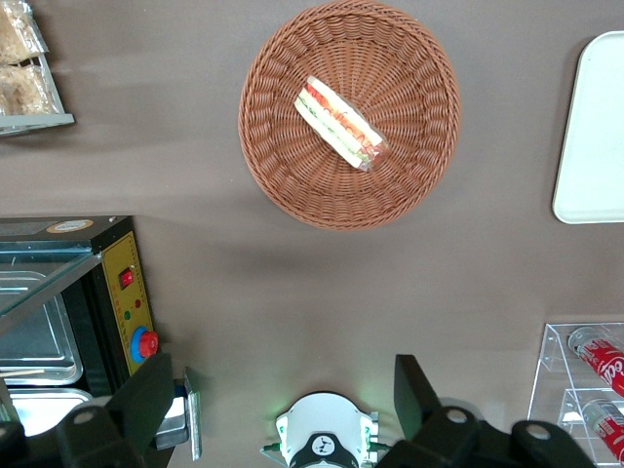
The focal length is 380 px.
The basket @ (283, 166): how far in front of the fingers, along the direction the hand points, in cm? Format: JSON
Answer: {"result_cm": 42}
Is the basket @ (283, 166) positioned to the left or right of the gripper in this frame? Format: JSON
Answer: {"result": "left"}
